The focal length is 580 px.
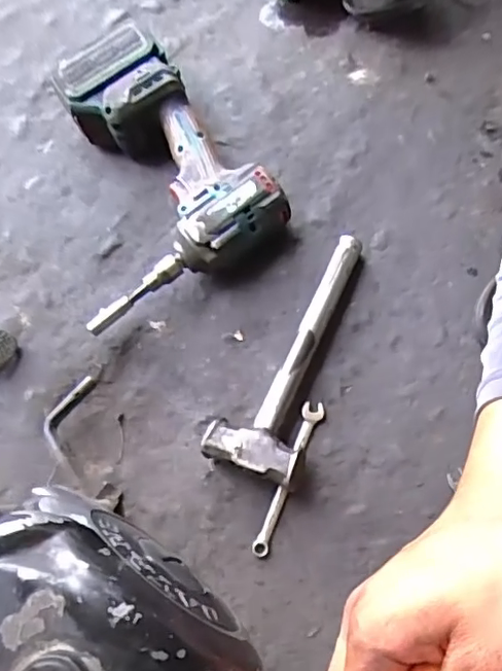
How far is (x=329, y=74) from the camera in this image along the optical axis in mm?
714

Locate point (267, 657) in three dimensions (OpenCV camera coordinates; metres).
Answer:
(0.016, 0.304, 0.496)

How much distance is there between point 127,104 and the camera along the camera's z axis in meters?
0.640

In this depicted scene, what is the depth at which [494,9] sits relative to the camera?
72.6 centimetres

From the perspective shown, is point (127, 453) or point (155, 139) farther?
point (155, 139)

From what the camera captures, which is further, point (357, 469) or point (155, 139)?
point (155, 139)

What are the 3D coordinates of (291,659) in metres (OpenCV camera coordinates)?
(0.039, 0.306, 0.494)

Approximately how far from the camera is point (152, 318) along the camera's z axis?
63.7cm

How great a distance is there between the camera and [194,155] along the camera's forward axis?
0.633 meters

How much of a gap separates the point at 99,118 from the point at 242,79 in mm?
174

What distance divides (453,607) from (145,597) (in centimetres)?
11.6

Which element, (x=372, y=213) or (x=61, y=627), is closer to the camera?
(x=61, y=627)

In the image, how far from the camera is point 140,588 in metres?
0.205

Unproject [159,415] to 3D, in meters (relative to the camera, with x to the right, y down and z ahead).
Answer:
(-0.089, 0.088, 0.600)

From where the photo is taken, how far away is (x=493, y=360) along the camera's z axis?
0.281 meters

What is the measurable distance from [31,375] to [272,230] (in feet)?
0.939

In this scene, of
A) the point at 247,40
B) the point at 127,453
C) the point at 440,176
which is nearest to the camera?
the point at 127,453

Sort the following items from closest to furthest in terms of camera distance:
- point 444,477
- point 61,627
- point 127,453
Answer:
1. point 61,627
2. point 444,477
3. point 127,453

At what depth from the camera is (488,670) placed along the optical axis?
187mm

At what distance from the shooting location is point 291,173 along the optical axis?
67.2 cm

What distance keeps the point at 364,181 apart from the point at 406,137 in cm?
7.0

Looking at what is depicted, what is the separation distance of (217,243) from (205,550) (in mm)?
297

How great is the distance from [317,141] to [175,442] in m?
0.367
